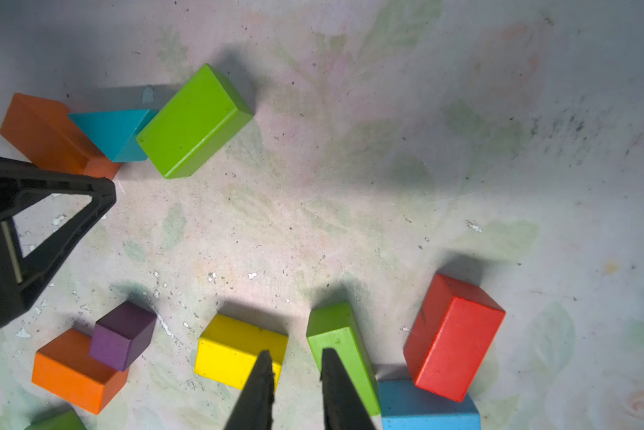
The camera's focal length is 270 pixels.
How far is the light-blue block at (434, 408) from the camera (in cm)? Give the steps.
Physical size: about 5.7 cm
Opposite edges: (381, 408), (476, 408)
Size in pixels = 476 - 381 = 95 px
Distance = focal length * physical size / size in pixels = 270 * 5.7 / 95 = 16.2 cm
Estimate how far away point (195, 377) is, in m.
0.221
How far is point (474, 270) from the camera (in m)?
0.173
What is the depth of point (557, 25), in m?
0.144
